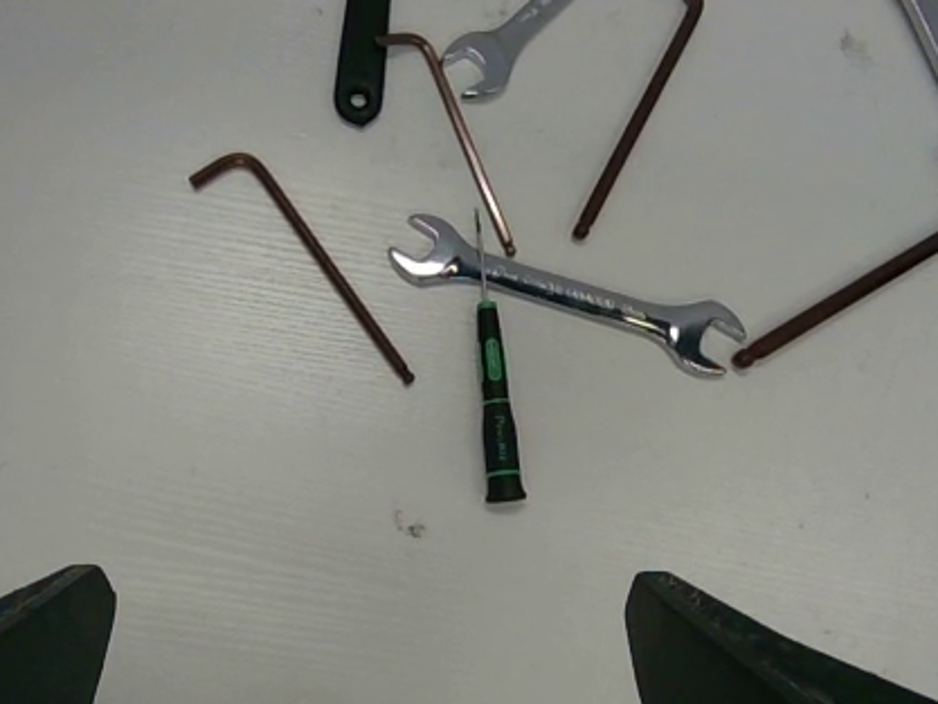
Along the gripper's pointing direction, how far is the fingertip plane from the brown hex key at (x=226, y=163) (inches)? The brown hex key at (x=226, y=163): 12.3 inches.
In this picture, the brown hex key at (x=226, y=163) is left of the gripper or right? I'm going with left.
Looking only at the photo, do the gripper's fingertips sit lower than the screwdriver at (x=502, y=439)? Yes.
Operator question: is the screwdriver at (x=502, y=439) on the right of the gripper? yes
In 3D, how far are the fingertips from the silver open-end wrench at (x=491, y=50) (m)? I'd put it at 0.385 meters.
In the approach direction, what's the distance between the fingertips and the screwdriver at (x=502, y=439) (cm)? 20.0 centimeters more.
